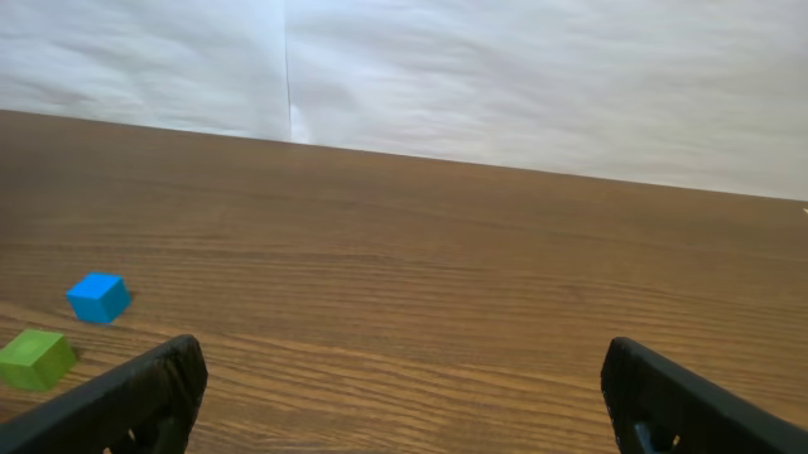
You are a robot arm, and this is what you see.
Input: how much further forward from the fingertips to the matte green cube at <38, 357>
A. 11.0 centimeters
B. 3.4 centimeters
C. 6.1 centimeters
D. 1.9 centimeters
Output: A.
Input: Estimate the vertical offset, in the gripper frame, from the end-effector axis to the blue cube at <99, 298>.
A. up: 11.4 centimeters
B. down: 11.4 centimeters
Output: B.
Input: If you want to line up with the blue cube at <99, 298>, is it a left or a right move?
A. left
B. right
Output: A.
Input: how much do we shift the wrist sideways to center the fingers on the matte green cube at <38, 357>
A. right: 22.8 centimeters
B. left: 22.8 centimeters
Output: B.
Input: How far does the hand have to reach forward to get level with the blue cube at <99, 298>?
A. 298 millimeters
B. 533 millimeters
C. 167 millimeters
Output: C.
